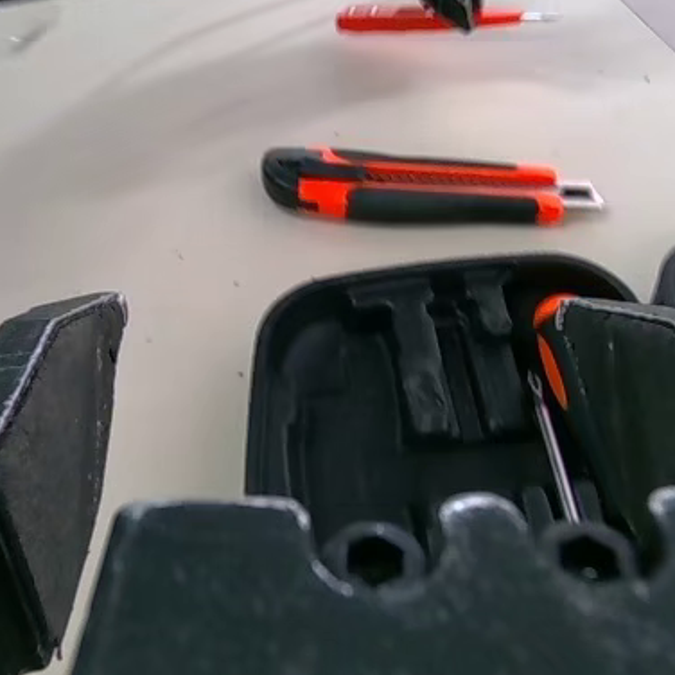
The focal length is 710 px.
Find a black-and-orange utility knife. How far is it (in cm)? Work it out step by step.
Pixel: (327, 182)
Opposite edges: (263, 177), (601, 205)
Size in pixels = √((601 − 263)² + (205 − 177)²) = 339 px
True size ≈ 15.4 cm
Depth = focal length × true size / size in pixels = 710 × 15.4 / 339 = 32.3 cm
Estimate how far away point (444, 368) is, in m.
0.251
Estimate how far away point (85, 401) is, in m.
0.083
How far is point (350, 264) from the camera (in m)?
0.312
